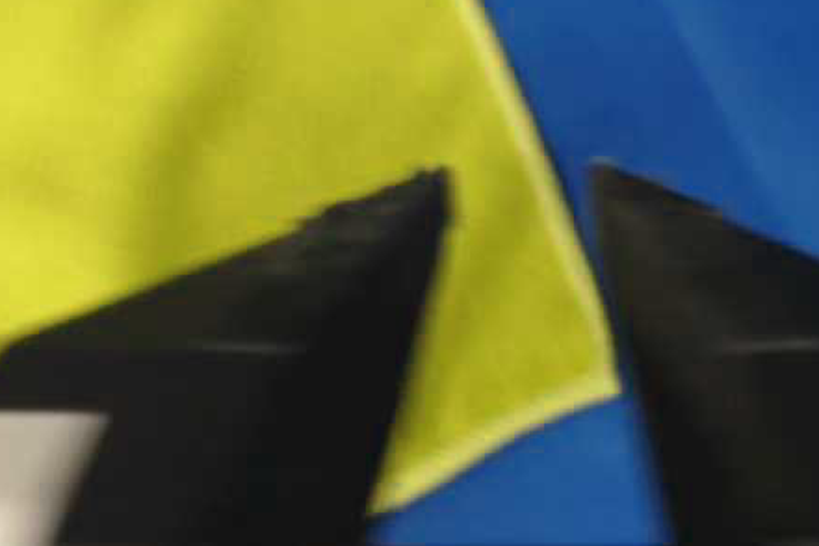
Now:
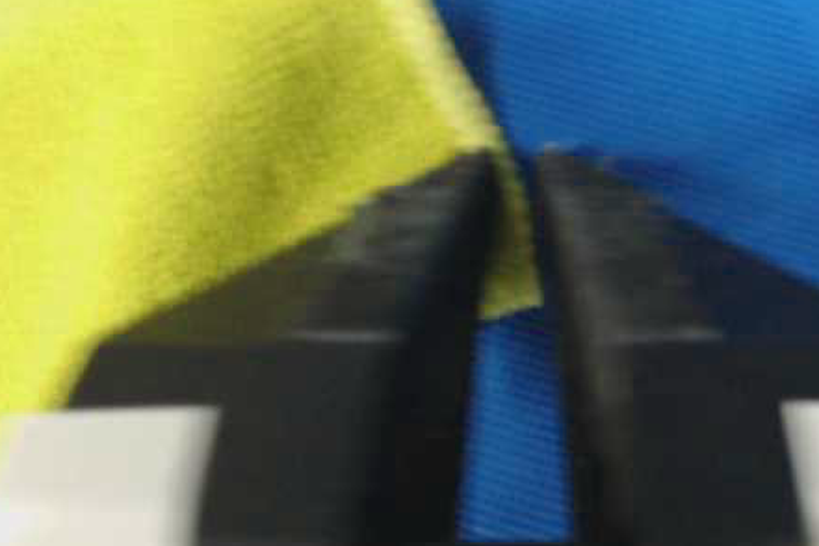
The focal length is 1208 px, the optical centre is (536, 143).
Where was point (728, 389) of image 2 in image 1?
on the gripper
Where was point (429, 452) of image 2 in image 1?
on the gripper
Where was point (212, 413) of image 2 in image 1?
on the gripper
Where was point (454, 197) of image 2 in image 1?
on the gripper
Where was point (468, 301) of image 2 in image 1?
on the gripper
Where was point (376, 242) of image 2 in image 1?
on the gripper
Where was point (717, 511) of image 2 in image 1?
on the gripper
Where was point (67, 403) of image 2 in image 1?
on the gripper
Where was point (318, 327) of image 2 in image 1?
on the gripper
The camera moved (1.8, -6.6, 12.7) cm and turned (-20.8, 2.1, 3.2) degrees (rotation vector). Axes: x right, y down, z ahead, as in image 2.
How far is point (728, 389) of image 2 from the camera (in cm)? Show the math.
Match in image 1: it moves with the camera, so can't triangulate
Depth ≈ 8.0 cm
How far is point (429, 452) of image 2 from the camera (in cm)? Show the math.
Match in image 1: it moves with the camera, so can't triangulate
Depth ≈ 11.2 cm
